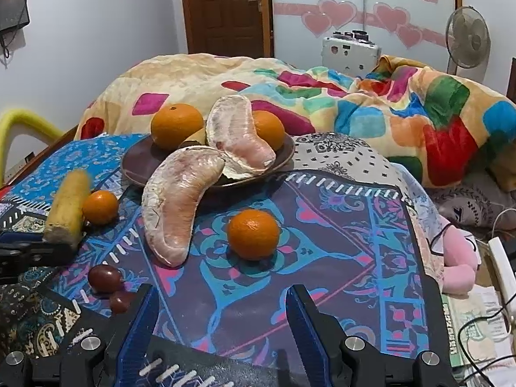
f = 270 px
### narrower than 8.7 cm, the small orange at [254, 231]?
Yes

### Which one is more distant from the lens: the small orange at [254, 231] or the colourful blanket at [444, 126]?
The colourful blanket

### The brown plate at [144, 158] and the colourful blanket at [444, 126]: distance?
64 cm

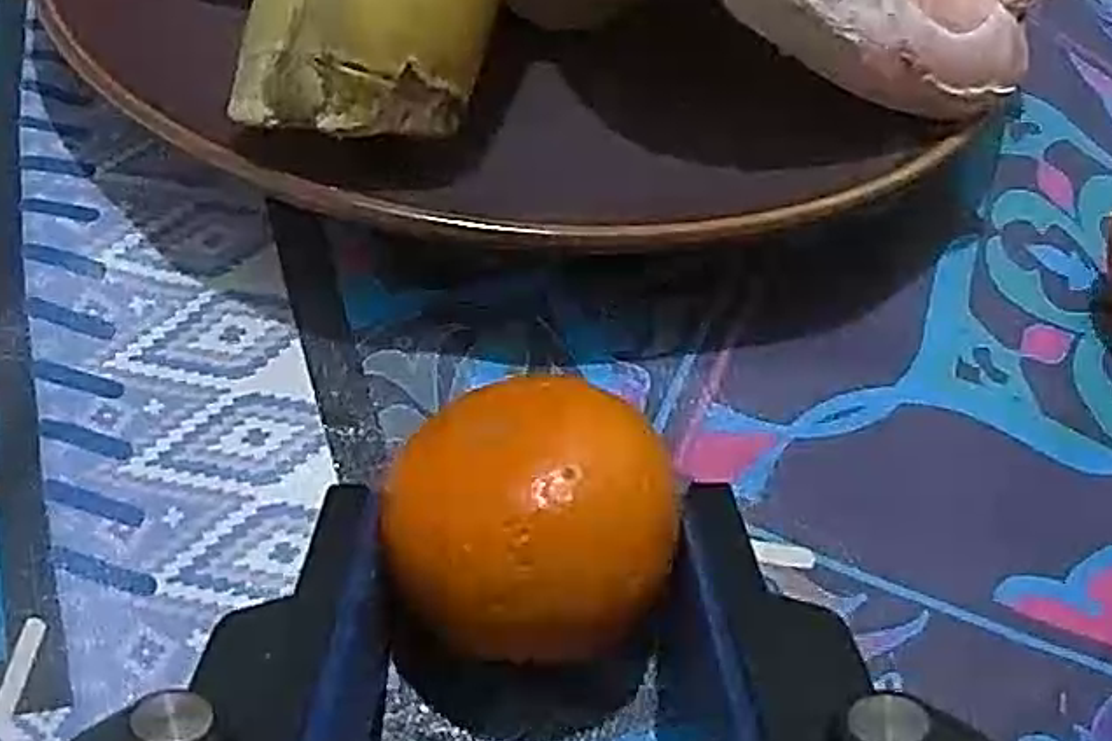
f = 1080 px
### Which one is more distant from the lens: the small orange at [527, 519] or the plate?
The plate

### The small orange at [527, 519] and the plate at [663, 124]: distance?
9 cm

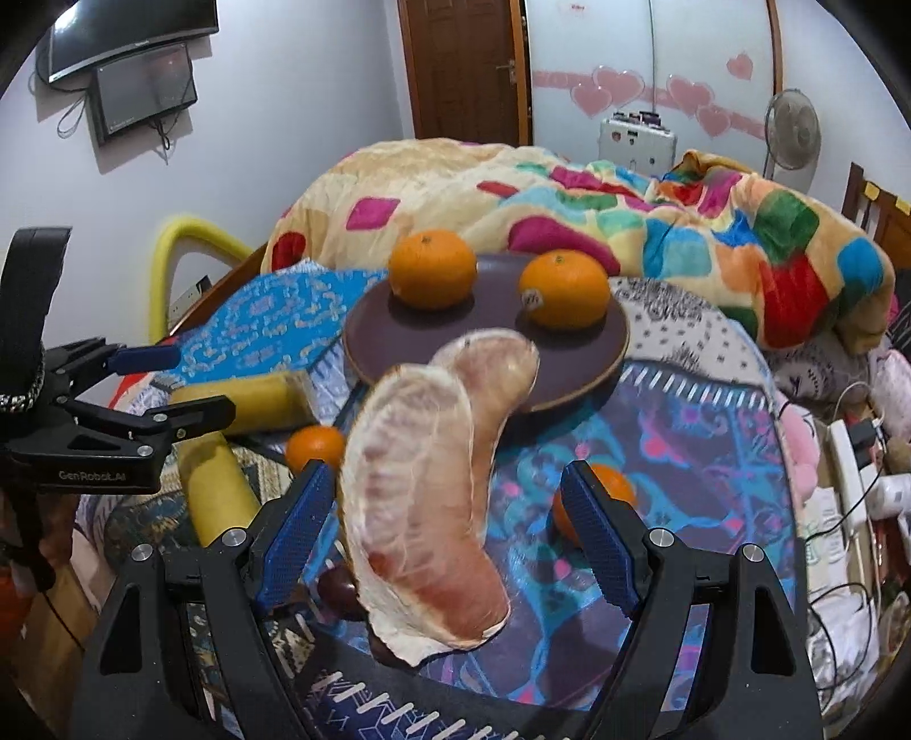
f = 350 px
### Which one is more distant from the lens: the plate or the colourful blanket at [694, 227]?
The colourful blanket

### The plate at [384, 335] and the colourful blanket at [694, 227]: distance?
56 cm

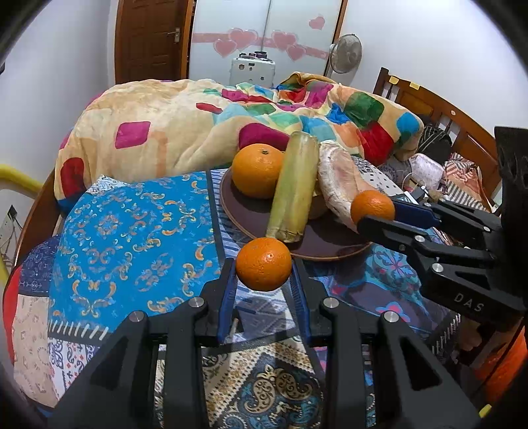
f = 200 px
### Which one is more distant from the lens: the patterned cloth at [145, 130] or the plate?
The patterned cloth

### The tangerine at [373, 203] and the small orange at [263, 264]: distance?
9 cm

